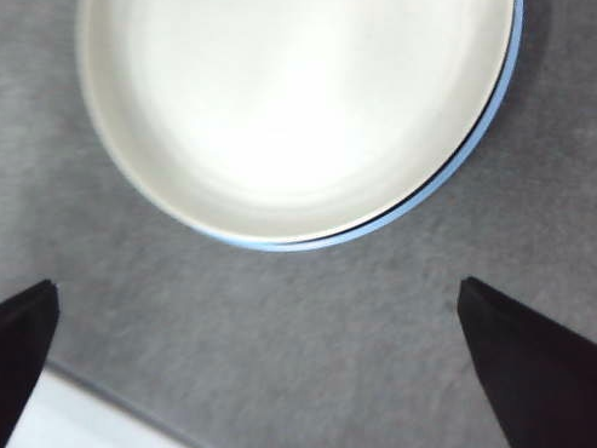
> Q: in the gripper's own frame, how should the end effector translate to align with the white plate at <297, 46>?
Right by 19 millimetres; up by 29 millimetres
> What distance along the pointing axis separates the jaws from the white plate at <297, 46>?
Approx. 170 millimetres
